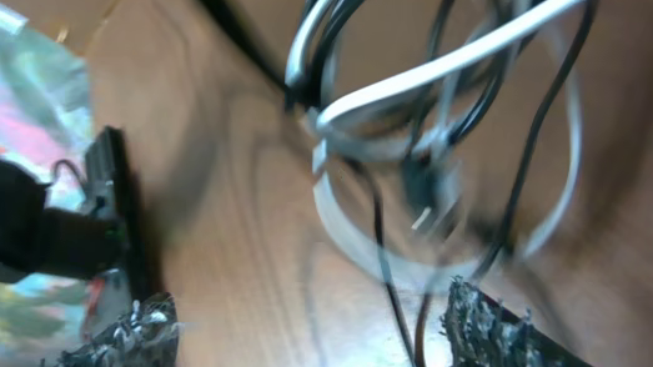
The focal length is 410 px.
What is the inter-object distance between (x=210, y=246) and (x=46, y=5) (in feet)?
2.139

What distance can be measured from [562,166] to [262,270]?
199mm

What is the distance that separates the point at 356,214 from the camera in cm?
26.4

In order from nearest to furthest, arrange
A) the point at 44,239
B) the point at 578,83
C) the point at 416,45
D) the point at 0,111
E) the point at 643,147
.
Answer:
the point at 643,147, the point at 578,83, the point at 416,45, the point at 44,239, the point at 0,111

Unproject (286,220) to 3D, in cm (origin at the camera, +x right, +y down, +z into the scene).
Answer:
(-3.0, 2.7, 29.8)

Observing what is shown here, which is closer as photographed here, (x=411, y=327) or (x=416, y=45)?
(x=411, y=327)

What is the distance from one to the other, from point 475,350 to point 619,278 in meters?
0.134

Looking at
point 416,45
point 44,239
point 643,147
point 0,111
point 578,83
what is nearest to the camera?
point 643,147

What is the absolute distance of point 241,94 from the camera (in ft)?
1.269

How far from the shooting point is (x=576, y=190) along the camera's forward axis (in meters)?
0.197

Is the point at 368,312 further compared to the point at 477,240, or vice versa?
the point at 368,312

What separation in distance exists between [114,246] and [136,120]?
204 mm

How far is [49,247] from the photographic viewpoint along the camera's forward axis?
323 millimetres

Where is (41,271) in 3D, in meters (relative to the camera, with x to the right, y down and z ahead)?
(-0.237, 0.073, 0.320)

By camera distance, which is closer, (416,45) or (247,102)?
(416,45)

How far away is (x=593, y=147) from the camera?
199 millimetres

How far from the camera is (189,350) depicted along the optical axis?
1.024 feet

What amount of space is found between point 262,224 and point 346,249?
8.2cm

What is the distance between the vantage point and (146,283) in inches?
14.23

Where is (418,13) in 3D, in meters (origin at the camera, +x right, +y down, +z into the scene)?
(0.065, -0.121, 0.291)

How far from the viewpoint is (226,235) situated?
332 millimetres

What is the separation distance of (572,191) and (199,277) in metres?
0.273

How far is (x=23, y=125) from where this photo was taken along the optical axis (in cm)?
80.7
